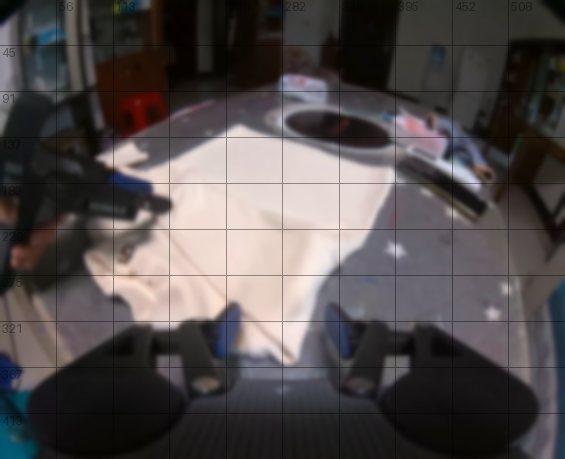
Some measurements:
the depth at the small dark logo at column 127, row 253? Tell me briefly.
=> Its depth is about 20.8 cm.
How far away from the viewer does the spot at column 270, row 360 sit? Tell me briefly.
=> Around 16.8 cm.
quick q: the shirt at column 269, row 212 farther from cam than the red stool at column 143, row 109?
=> No
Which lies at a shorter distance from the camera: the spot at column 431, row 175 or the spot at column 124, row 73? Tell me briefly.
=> The spot at column 431, row 175 is nearer.
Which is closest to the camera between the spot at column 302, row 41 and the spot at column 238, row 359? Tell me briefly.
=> The spot at column 238, row 359.
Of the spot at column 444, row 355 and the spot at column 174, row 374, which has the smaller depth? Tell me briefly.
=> The spot at column 444, row 355 is closer to the camera.
